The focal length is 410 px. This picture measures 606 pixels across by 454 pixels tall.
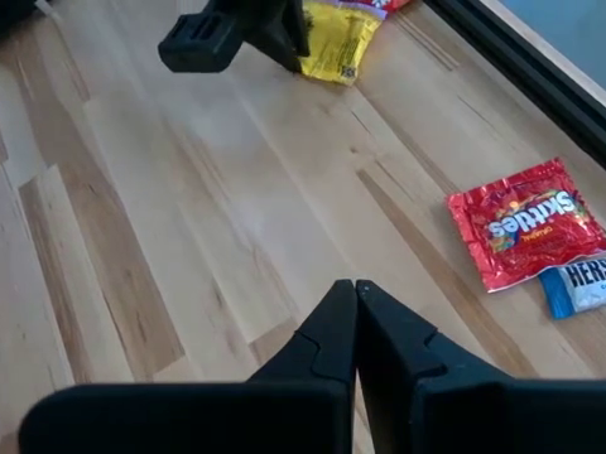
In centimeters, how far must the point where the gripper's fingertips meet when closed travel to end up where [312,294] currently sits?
18.8

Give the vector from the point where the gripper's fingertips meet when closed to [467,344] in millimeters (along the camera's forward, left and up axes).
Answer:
(150, -91, -57)

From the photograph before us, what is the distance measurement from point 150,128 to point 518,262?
12.84 inches

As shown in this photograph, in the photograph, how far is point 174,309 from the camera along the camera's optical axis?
1.037ft

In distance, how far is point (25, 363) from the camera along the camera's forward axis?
0.332m

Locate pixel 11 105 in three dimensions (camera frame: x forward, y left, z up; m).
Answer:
(0.438, 0.305, 0.128)

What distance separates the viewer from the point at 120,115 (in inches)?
15.62

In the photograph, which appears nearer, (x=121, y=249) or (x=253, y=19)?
(x=253, y=19)

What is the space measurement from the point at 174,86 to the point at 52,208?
0.158 metres

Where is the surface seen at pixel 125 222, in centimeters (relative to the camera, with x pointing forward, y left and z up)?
(35.4, 15.0, 0.4)

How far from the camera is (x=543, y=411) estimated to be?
0.034 meters

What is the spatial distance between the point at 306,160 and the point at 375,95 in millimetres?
80

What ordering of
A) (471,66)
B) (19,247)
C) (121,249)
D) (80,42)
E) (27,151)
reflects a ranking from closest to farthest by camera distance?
(471,66) → (121,249) → (19,247) → (27,151) → (80,42)

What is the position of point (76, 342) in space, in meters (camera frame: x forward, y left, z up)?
(0.327, 0.178, -0.091)

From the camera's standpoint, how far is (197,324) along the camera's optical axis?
308mm

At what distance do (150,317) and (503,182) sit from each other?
279mm

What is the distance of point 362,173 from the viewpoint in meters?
0.315

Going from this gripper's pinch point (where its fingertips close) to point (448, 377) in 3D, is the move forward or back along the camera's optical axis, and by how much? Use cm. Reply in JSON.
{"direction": "back", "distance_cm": 5.1}

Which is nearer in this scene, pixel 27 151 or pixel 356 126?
pixel 356 126

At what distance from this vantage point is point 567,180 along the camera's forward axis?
269mm

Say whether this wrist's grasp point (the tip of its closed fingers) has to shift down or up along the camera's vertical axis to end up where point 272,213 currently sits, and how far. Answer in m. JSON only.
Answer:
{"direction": "up", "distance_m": 0.029}

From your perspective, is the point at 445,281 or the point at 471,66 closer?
the point at 445,281

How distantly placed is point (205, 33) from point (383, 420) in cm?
25.5

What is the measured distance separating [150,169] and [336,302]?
318 millimetres

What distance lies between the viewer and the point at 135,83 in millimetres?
406

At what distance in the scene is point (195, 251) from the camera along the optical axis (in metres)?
0.329

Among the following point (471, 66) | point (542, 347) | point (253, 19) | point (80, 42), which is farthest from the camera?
point (80, 42)
